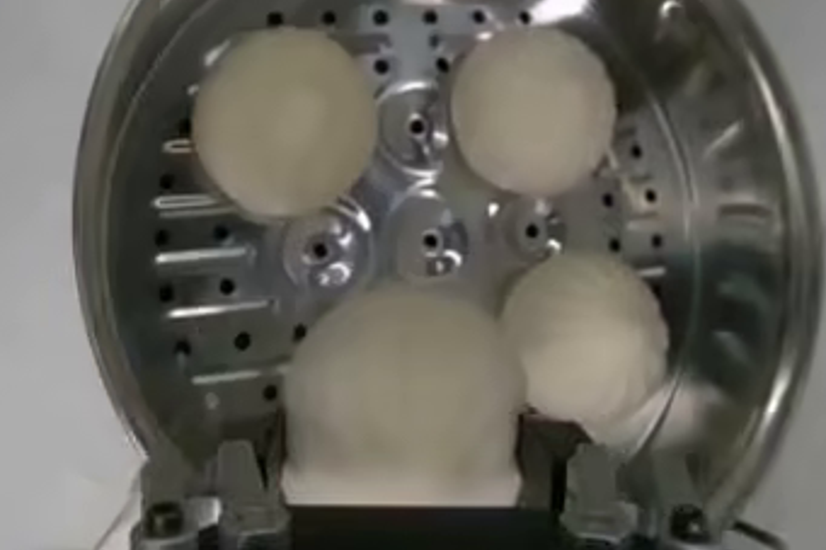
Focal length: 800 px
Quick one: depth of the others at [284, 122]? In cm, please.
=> 31.4
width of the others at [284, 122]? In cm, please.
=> 7.6
